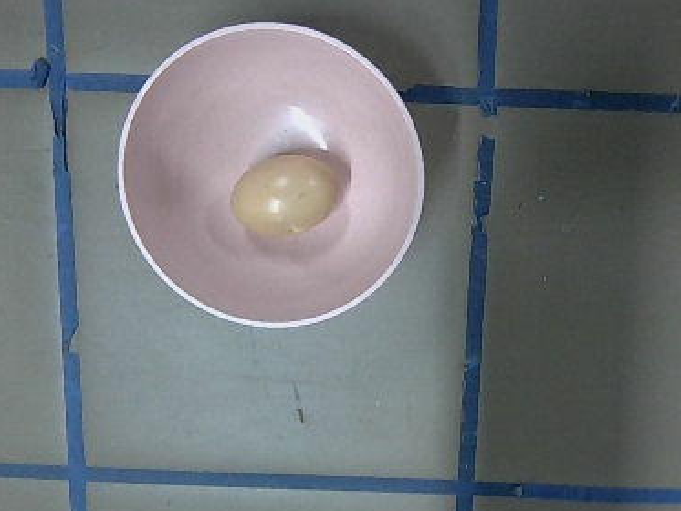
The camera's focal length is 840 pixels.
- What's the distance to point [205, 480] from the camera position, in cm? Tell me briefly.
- Maybe 50.5 cm.
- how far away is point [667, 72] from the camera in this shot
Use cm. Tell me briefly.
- Looks like 42.7 cm.
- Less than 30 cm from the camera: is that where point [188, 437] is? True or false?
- False
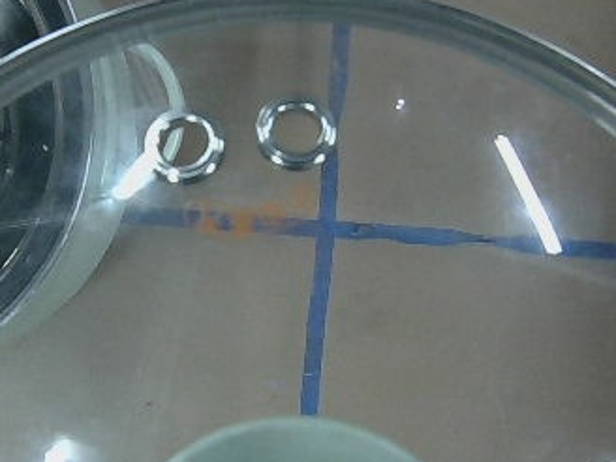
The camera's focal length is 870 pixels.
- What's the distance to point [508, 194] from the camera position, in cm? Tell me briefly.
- Maybe 48.9 cm.
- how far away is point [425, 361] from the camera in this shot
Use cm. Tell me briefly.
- Looks like 49.7 cm.
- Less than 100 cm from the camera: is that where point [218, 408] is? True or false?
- True
